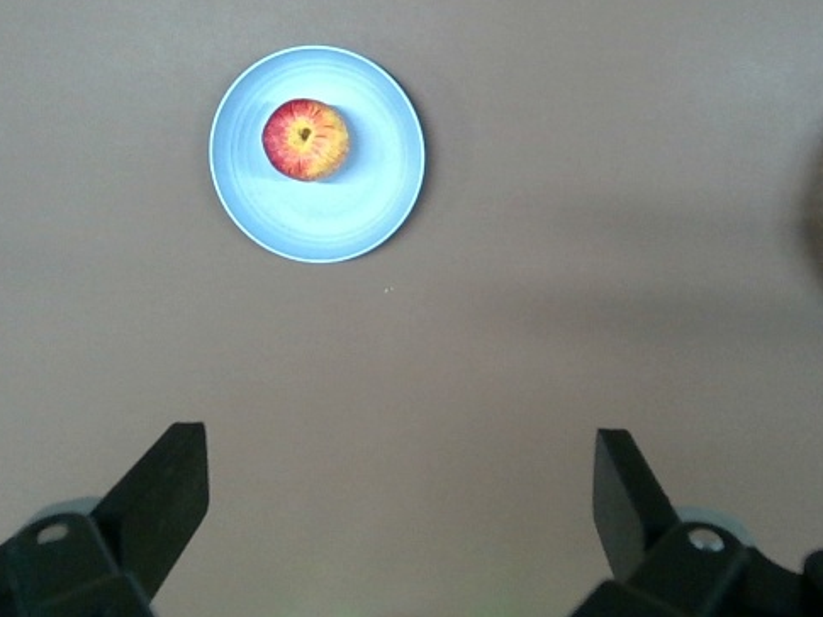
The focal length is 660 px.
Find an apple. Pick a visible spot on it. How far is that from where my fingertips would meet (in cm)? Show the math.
Where the fingertips would meet: at (401, 467), depth ≈ 16.4 cm
Apple: at (307, 143), depth ≈ 56.1 cm
Ahead = object depth − fingertip depth = 56.1 − 16.4 = 39.7 cm
Right of the fingertips ≈ -10.5 cm
Down from the fingertips ≈ -12.7 cm
Total distance = √(ahead² + right² + down²) = √(39.7² + (-10.5)² + (-12.7)²) = 43.0 cm
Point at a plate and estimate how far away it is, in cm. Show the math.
Pixel: (338, 219)
Edges: (316, 46), (316, 261)
Size in pixels = 261 − 46 = 215 px
True size ≈ 19.8 cm
Distance from the camera = focal length × true size / size in pixels = 660 × 19.8 / 215 = 60.8 cm
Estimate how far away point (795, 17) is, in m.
0.593
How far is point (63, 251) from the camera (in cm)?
64.8
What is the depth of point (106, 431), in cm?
67.3
